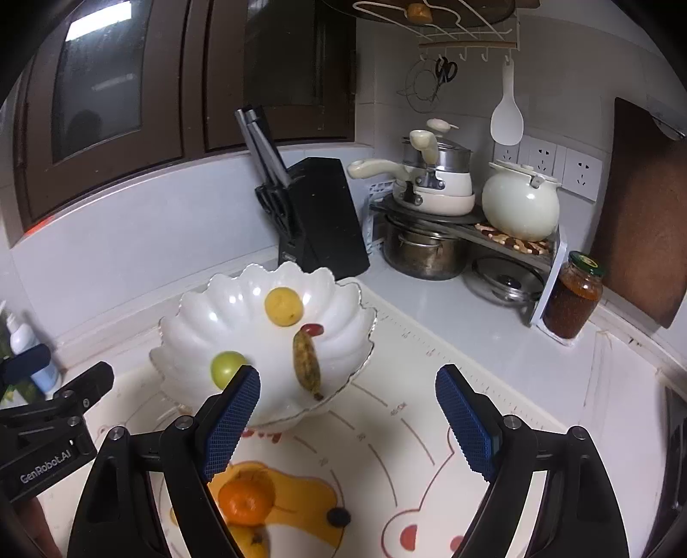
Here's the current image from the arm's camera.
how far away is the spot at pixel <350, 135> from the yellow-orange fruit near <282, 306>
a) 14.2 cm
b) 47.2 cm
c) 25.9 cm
b
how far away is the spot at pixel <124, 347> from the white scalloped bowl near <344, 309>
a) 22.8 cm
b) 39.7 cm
b
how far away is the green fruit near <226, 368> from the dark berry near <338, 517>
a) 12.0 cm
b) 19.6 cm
b
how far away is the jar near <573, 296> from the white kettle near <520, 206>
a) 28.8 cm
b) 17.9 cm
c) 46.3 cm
b
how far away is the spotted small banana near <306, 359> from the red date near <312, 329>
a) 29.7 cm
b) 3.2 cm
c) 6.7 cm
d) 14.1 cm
c
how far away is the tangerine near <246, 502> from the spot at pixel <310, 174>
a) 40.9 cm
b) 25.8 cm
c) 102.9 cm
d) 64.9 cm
a
